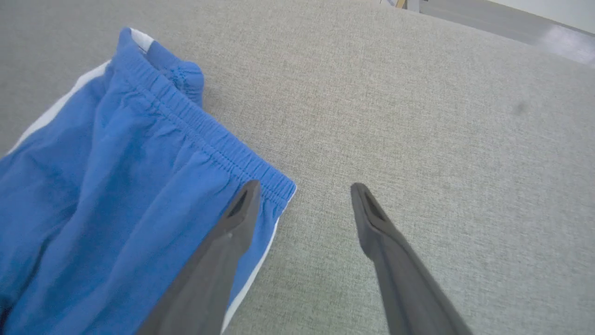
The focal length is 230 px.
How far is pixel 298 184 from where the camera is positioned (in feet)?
0.533

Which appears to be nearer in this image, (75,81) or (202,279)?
(202,279)

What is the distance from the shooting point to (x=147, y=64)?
0.132 m

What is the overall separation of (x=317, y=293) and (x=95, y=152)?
0.497ft

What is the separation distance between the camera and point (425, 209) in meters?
0.161

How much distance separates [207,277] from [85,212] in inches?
4.12

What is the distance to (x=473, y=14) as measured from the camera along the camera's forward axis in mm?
759

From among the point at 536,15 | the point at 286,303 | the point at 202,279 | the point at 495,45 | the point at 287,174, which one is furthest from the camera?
the point at 536,15

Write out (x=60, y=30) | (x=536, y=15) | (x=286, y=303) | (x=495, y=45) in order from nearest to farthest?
(x=286, y=303) < (x=60, y=30) < (x=495, y=45) < (x=536, y=15)

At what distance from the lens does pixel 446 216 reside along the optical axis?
16.1cm

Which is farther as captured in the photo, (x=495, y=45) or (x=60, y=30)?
(x=495, y=45)

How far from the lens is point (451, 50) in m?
0.229

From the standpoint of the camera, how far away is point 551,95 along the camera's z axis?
0.217 m

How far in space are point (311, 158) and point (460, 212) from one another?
0.370 feet

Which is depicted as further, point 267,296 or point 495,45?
point 495,45

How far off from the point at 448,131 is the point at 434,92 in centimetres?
4.0

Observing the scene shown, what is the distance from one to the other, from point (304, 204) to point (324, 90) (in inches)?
3.91

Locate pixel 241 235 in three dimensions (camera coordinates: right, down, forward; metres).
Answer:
(-0.020, 0.024, 0.082)

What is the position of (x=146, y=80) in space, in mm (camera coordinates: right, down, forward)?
(-88, -50, 131)

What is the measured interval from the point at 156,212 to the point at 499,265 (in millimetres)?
216

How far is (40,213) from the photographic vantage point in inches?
4.92

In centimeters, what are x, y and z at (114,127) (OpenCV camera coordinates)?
(-10.3, -2.2, 12.7)

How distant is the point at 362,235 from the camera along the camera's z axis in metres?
0.087
